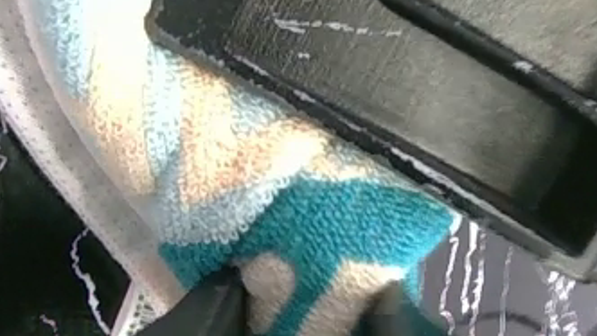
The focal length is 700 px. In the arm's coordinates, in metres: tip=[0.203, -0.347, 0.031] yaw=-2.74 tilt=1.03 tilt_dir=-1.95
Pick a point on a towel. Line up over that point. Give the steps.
Towel: pixel (195, 176)
Where the gripper would land: (215, 256)
Gap right in the picture ≈ -0.029 m
Gap up in the picture ≈ 0.026 m
Picture right, in the arm's axes = (cos(yaw), sin(yaw)) = (cos(-2.74), sin(-2.74)) = (-0.920, -0.391)
Picture up, in the arm's axes = (-sin(yaw), cos(yaw)) = (0.391, -0.920)
Move = gap right · picture right + gap up · picture up = -0.029 · (-0.920, -0.391) + 0.026 · (0.391, -0.920) = (0.037, -0.013) m
New position = tip + move = (0.203, -0.347) + (0.037, -0.013) = (0.240, -0.360) m
Distance to move = √(0.037² + (-0.013)²) = 0.039 m
Already lined up (within 0.02 m)? 0.039 ≥ 0.02, so no
